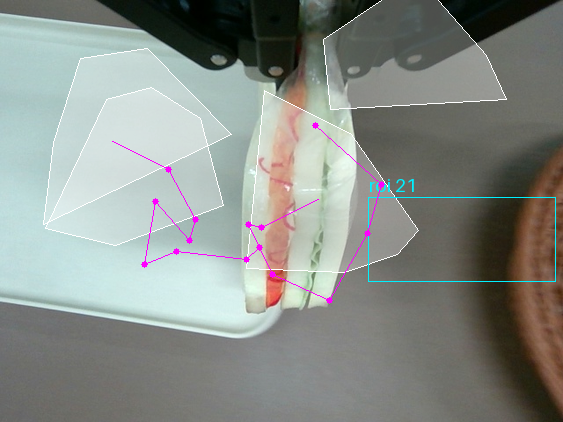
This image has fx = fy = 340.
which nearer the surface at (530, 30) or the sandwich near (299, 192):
sandwich near (299, 192)
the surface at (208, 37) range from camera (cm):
9.9
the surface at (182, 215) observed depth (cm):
28.4
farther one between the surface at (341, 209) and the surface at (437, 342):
surface at (437, 342)
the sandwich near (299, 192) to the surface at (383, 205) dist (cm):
17.0
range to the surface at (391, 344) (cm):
25.7
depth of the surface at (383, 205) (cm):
29.0
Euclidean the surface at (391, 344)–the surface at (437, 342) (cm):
3.5
